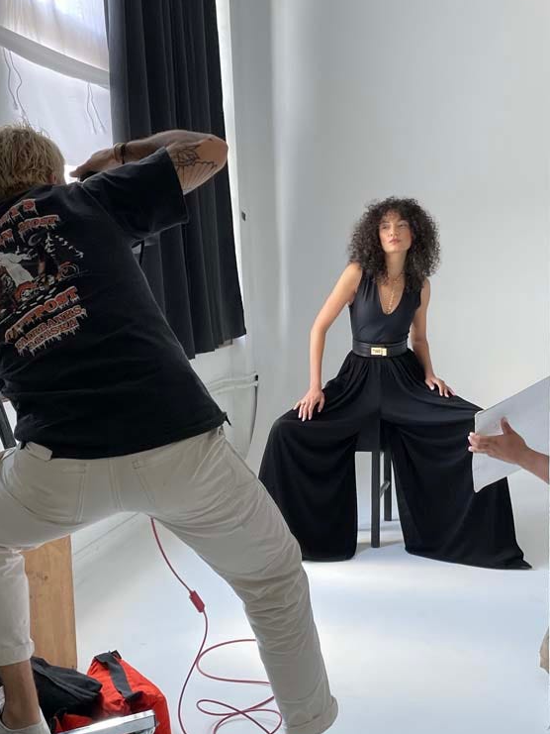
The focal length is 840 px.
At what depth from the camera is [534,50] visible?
378 centimetres

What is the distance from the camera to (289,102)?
4075 millimetres

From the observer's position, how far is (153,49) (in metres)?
3.17

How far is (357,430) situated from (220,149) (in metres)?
1.60

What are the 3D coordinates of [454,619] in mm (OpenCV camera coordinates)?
(491, 691, 2241)

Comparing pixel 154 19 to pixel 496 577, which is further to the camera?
pixel 154 19

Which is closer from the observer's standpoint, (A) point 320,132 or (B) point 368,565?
(B) point 368,565

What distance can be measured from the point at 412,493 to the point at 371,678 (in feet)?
3.23

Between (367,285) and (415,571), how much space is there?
105cm

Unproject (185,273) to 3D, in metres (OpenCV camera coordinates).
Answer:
(-0.34, -0.35, 3.27)

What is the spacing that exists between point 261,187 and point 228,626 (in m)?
2.46

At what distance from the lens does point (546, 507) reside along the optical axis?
10.8 feet

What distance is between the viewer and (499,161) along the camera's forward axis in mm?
3873

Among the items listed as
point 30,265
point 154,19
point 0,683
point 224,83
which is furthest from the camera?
point 224,83

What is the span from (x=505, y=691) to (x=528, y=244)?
2.51 meters

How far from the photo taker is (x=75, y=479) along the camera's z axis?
1.30m

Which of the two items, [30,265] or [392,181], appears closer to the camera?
[30,265]

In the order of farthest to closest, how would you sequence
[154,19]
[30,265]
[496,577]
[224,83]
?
[224,83] > [154,19] > [496,577] > [30,265]

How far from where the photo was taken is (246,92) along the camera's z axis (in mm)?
4114

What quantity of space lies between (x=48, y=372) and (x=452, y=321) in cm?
296

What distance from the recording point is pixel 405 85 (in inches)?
156

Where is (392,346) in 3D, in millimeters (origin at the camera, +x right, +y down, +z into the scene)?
(426, -75, 3030)

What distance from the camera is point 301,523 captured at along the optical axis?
283cm
